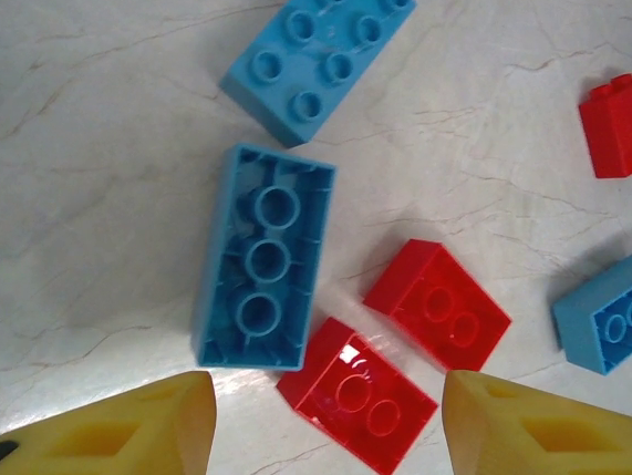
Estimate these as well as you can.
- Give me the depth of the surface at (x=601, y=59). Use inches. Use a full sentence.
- The distance from the camera to the surface at (x=601, y=59) is 8in.
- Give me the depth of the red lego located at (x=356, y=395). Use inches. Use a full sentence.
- The distance from the camera to the red lego located at (x=356, y=395) is 6in.
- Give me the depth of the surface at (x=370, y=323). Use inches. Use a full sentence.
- The distance from the camera to the surface at (x=370, y=323) is 7in.
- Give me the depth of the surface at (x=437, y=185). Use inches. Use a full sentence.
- The distance from the camera to the surface at (x=437, y=185) is 7in.
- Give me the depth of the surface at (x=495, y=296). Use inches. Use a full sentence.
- The distance from the camera to the surface at (x=495, y=296) is 8in.
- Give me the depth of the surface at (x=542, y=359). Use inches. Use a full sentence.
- The distance from the camera to the surface at (x=542, y=359) is 8in.
